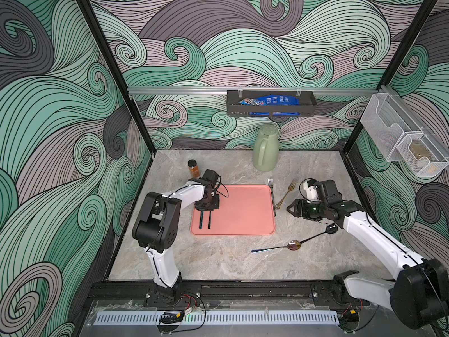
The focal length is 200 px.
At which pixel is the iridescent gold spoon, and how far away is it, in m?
(293, 245), 0.849 m
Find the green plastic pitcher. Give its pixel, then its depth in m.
(265, 156), 1.028 m
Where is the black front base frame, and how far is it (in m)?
(191, 291), 0.752 m
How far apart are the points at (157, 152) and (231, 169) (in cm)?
46.7
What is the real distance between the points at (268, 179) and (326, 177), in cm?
32.1
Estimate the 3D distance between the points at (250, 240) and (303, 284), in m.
0.259
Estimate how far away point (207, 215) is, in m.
0.952
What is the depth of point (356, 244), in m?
0.873
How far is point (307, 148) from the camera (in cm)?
127.8
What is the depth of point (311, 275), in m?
0.798
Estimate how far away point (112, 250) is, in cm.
89.2
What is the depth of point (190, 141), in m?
1.240
